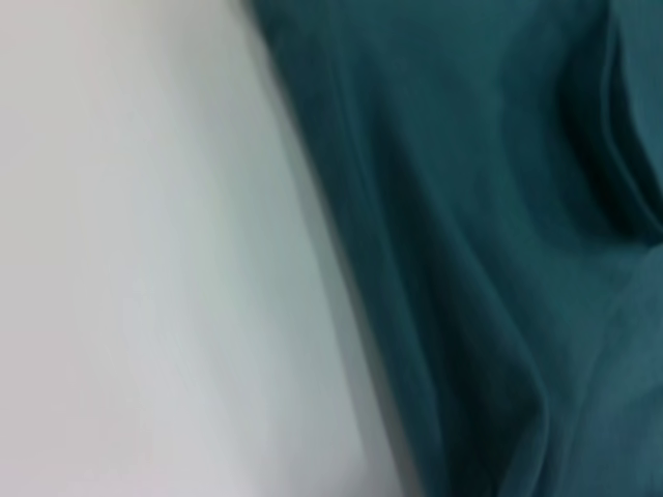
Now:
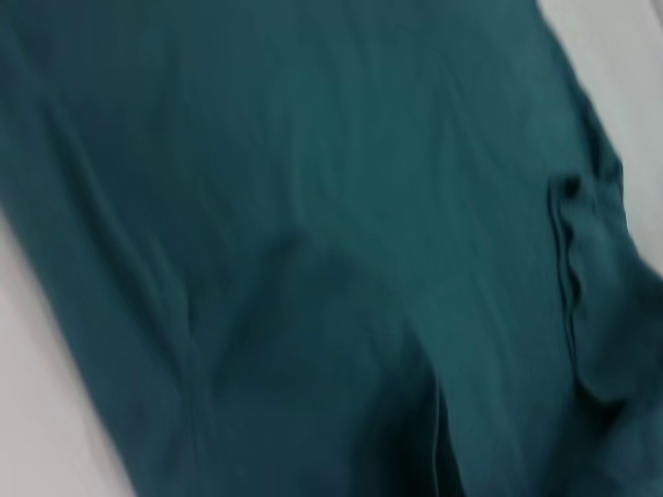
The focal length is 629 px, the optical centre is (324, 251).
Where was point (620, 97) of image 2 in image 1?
out of view
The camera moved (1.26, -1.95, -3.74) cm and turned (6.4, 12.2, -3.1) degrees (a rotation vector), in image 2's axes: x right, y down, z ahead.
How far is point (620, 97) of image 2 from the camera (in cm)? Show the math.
In image 1: out of view, so can't triangulate
Depth: about 61.1 cm
